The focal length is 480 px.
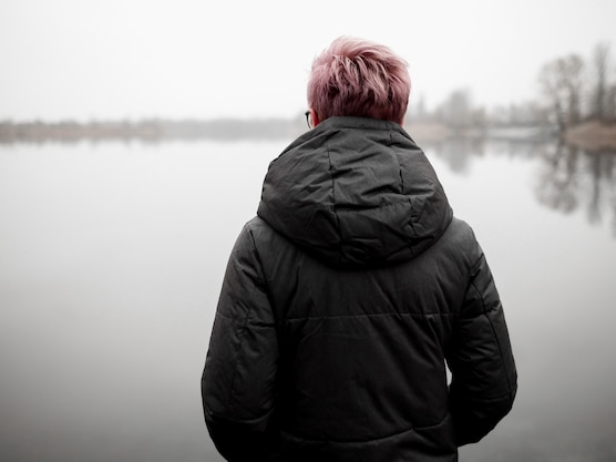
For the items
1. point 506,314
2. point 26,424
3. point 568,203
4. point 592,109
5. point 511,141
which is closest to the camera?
point 26,424

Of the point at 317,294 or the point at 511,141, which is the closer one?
the point at 317,294

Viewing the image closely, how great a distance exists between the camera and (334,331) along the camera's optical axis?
113cm

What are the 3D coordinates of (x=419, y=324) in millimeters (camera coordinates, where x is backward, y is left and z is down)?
(-1161, -270, 226)

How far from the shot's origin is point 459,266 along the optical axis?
1166 millimetres

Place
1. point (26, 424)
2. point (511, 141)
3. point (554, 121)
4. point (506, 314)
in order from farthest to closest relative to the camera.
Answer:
point (511, 141)
point (554, 121)
point (506, 314)
point (26, 424)

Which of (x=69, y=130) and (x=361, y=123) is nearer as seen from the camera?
(x=361, y=123)

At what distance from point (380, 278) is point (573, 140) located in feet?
186

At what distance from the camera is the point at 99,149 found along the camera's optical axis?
62835mm

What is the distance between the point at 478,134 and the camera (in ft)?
236

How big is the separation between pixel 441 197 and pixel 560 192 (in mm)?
25336

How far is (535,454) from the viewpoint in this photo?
132 inches

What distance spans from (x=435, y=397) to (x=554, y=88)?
2047 inches

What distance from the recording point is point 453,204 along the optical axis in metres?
18.3

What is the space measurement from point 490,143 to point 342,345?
262 ft

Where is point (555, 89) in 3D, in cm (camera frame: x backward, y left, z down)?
(-4542, -2367, -1355)

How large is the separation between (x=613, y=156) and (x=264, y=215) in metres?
46.3

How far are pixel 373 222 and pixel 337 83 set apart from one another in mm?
321

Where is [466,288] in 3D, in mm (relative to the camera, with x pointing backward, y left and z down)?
(-1201, -400, 145)

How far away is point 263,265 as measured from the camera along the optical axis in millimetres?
1104

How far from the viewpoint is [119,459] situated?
11.9ft

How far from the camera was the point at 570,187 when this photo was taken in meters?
24.6

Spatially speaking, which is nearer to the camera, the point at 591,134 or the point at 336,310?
the point at 336,310
